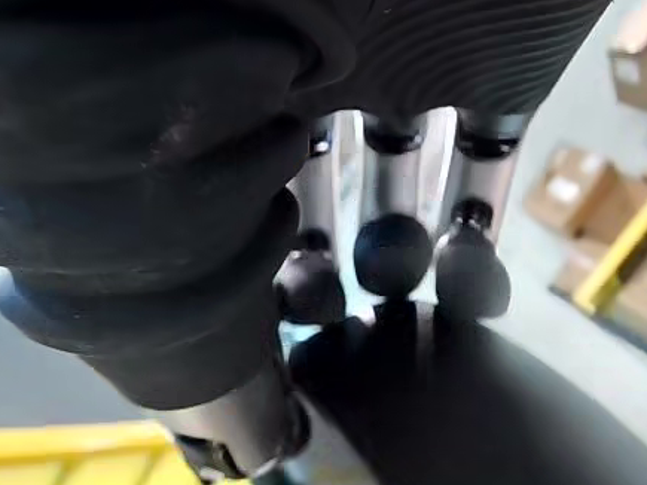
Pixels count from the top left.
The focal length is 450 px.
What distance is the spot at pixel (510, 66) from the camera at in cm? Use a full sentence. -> Looking through the camera, the spot at pixel (510, 66) is about 9.2 cm away.
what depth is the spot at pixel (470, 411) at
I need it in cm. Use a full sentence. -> The distance from the camera to the spot at pixel (470, 411) is 10.8 cm.
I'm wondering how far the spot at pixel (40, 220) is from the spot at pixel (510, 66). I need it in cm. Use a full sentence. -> The Euclidean distance from the spot at pixel (510, 66) to the spot at pixel (40, 220) measures 8.6 cm.
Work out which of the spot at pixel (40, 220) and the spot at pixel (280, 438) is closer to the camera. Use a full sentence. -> Of the spot at pixel (40, 220) and the spot at pixel (280, 438), the camera is closer to the spot at pixel (40, 220).
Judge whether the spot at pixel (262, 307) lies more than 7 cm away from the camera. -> Yes.
